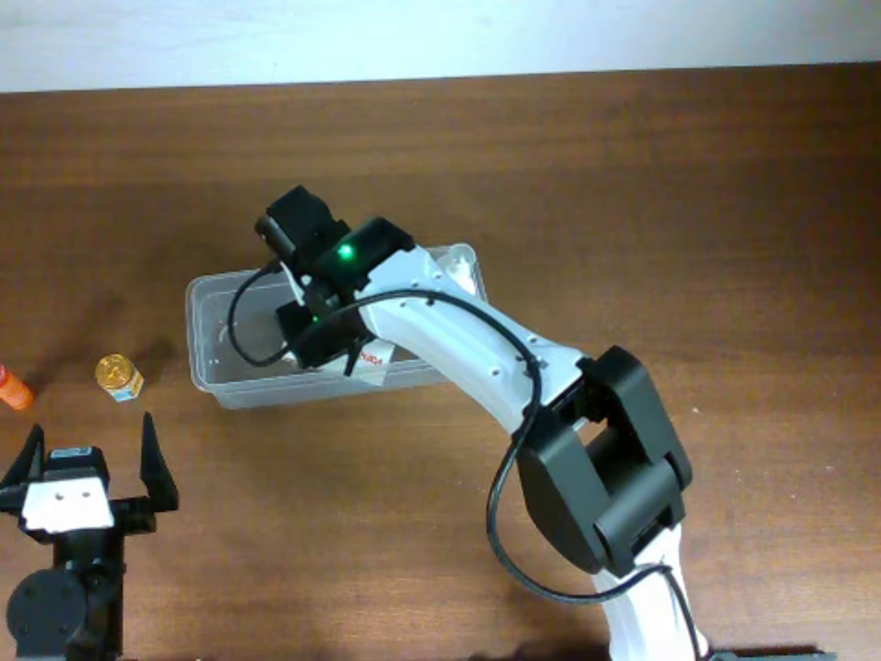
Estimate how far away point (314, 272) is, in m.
0.664
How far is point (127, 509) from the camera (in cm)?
69.2
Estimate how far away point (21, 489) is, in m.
0.707
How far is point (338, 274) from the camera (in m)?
0.622
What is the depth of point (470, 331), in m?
0.557
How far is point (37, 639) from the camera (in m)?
0.582
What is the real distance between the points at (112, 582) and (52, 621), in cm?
9.5
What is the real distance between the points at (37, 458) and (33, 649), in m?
0.215
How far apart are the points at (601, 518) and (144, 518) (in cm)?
38.7
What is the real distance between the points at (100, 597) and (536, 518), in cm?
32.9
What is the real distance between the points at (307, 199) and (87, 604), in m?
0.356
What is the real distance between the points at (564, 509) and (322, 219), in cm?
31.9
